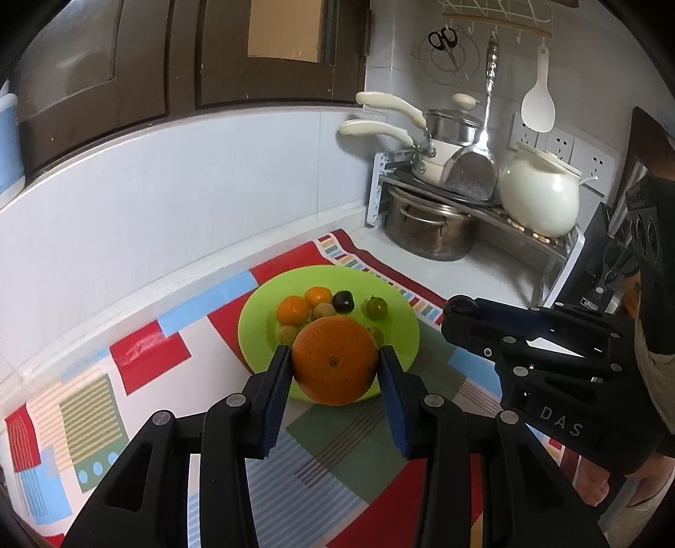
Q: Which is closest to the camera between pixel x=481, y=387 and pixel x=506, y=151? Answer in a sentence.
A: Pixel x=481, y=387 is nearer.
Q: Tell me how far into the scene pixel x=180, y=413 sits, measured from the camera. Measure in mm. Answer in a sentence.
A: It's about 212 mm away.
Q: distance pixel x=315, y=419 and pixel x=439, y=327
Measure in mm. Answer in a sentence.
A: It comes to 206 mm.
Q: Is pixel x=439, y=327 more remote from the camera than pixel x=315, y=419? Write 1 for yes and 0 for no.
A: 1
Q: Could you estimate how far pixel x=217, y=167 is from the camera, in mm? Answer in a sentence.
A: I'd estimate 275 mm.
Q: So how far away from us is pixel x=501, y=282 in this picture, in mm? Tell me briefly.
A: 424 mm or so.
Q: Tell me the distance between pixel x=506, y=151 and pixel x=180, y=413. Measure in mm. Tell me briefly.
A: Straight line: 715 mm.
